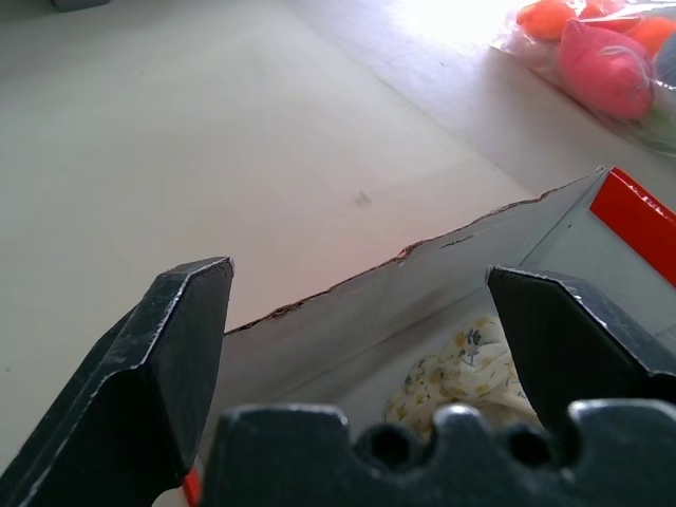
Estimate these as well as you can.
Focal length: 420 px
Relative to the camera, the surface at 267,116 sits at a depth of 24.2 centimetres.
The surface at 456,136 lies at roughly 26.6 centimetres from the camera.
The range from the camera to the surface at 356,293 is 12.1 centimetres.
